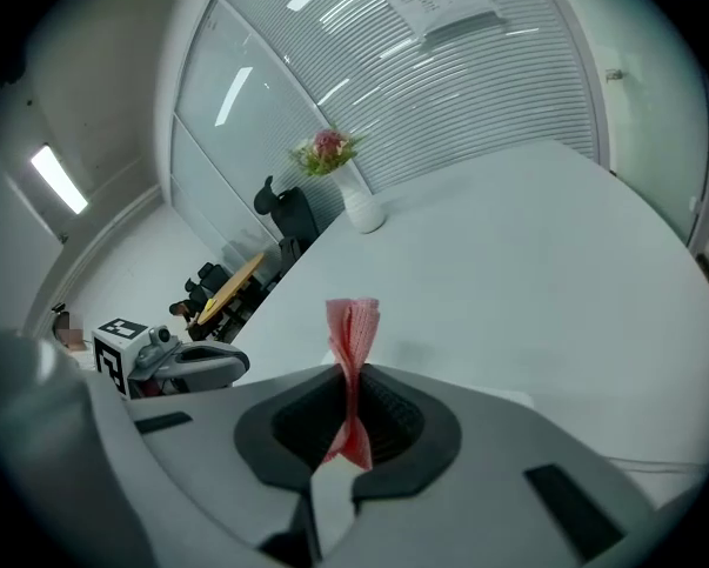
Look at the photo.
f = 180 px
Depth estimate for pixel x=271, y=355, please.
0.368 m
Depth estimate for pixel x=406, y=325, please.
0.236 m
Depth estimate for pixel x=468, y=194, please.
0.368 m
